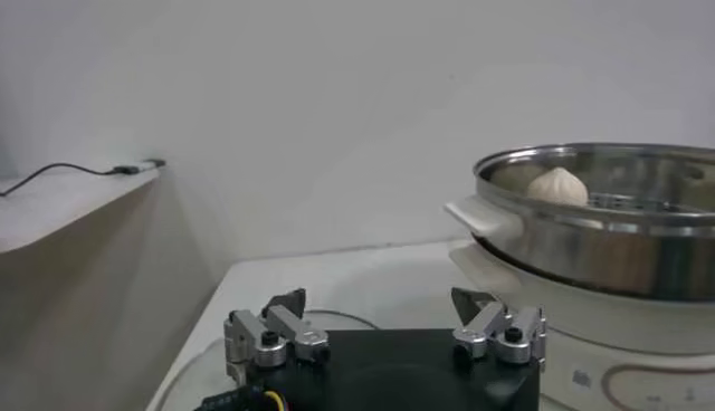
Question: In the actual world, point (316, 189) is how far from point (619, 237)?
Answer: Estimated: 53.5cm.

Question: Point (468, 163) — depth?
Answer: Estimated at 73.0cm.

Question: Quick check: how far is point (235, 270) from point (468, 163)?
Answer: That's roughly 51.1cm.

Question: Length of the straight line joining point (248, 68) and point (209, 156)?
Answer: Around 18.1cm.

Question: Give me the depth of point (619, 237).
Answer: Looks like 28.6cm.

Question: depth of point (235, 270)
Answer: 73.4cm, roughly.

Question: With point (248, 68) as zero, what's the depth of point (122, 277)?
Answer: 12.3cm more distance.

Question: Looking at this photo, what's the depth of point (316, 189)?
Answer: Its depth is about 73.3cm.

